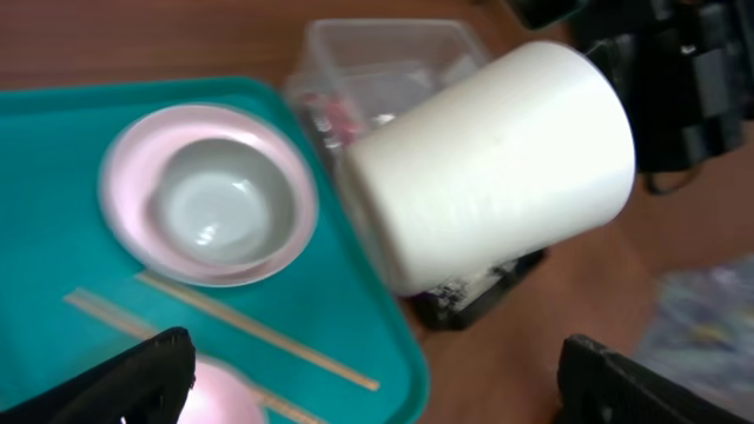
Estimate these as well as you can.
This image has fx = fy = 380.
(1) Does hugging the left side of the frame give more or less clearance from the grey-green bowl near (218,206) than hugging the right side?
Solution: less
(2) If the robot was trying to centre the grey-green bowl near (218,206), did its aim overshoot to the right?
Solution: yes
